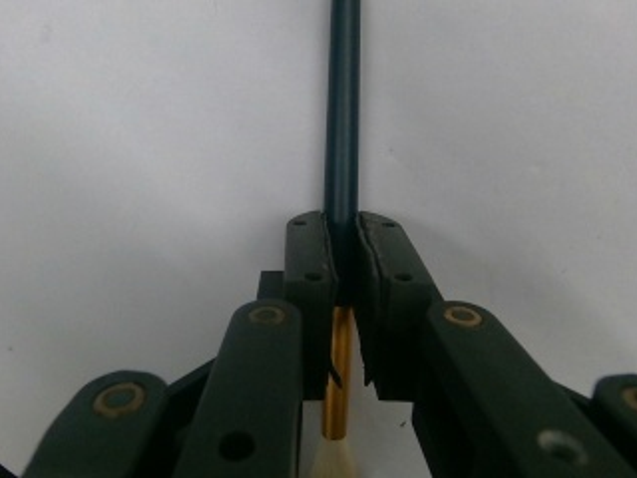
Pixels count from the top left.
Input: Give the 3D distance separating point column 303, row 116 and the brush at column 343, row 98. A rough figure will do.
Output: 1 cm
Input: Along the viewing direction, how far away is the brush at column 343, row 98? A rough figure will do.
Output: 10 cm
Input: Can you tell how far point column 303, row 116 is from the camera? A rough figure will do.
Output: 10 cm
